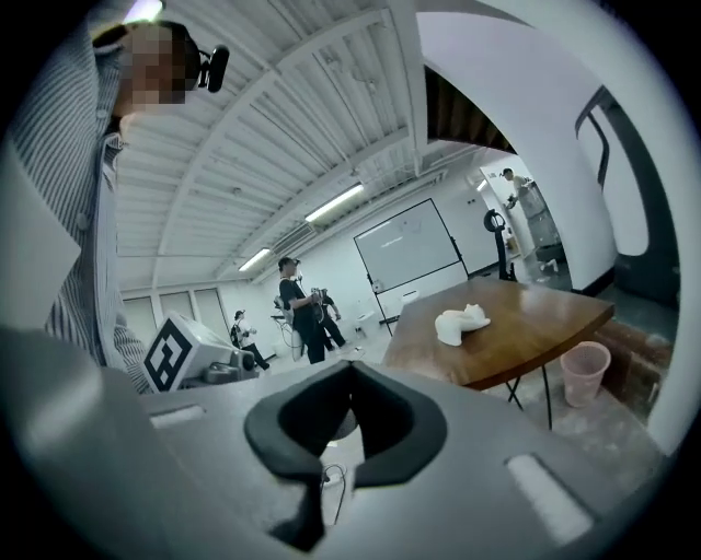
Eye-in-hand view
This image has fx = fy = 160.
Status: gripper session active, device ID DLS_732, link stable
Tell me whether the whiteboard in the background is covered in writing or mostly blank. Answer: mostly blank
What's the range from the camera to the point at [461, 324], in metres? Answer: 0.39 m.
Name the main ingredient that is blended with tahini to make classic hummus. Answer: chickpeas
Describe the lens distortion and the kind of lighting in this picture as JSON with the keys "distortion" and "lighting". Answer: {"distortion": "strong fisheye", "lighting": "indoor ceiling lights"}
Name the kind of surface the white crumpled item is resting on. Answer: a brown wooden table
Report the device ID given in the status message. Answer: DLS_732
